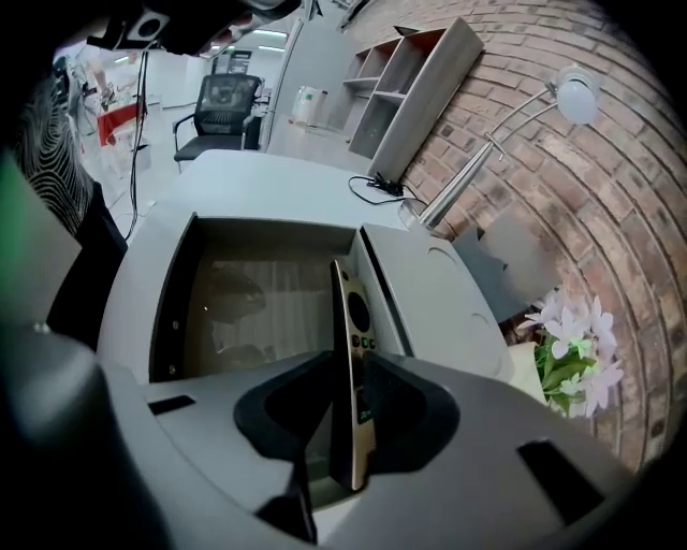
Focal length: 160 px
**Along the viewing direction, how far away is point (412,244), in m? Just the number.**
0.207

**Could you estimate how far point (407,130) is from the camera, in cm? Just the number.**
38.9

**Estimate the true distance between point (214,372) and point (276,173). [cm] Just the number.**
33.5

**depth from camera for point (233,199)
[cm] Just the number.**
20.2

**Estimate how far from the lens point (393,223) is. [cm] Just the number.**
32.2

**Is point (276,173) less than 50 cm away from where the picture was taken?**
yep

